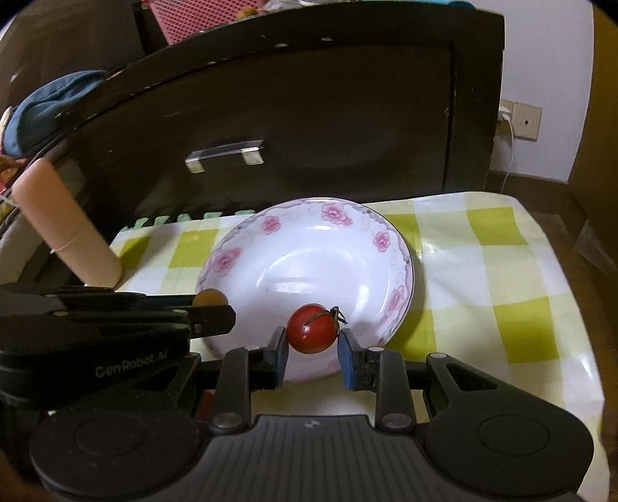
Vertical direction in the photo, the floral-rimmed plate at (327,251) to the red cherry tomato at (312,333): down.
Pushing the red cherry tomato at (312,333) to the floral-rimmed plate at (327,251) moves it, in depth from the camera, farther
Relative to the red cherry tomato at (312,333), the green-and-white cloth at (494,302) is on the right in the image.
Distance to the camera of the green-and-white cloth at (494,302), compared with the red cherry tomato at (312,333): farther.
Compared with the green-and-white cloth at (494,302), the floral-rimmed plate at (327,251) sits to the left in the photo.
